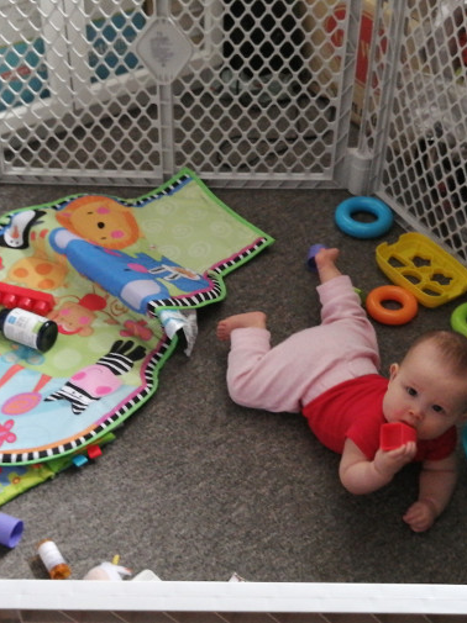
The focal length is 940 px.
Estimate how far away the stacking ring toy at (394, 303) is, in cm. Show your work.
Edges: (364, 305), (418, 305)
Actual span ≈ 10.8 cm
Span in pixels = 418 - 364 = 54 px
Depth = focal length × actual span / span in pixels = 940 × 10.8 / 54 = 188.0 cm
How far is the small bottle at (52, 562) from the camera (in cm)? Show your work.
Edges: (42, 541), (64, 579)
Actual span ≈ 6.8 cm
Span in pixels = √((64 - 42)² + (579 - 541)²) = 44 px
Depth = focal length × actual span / span in pixels = 940 × 6.8 / 44 = 145.3 cm
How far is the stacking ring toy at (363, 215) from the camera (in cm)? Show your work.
Edges: (333, 218), (393, 218)
Actual span ≈ 13.4 cm
Span in pixels = 393 - 333 = 60 px
Depth = focal length × actual span / span in pixels = 940 × 13.4 / 60 = 209.9 cm
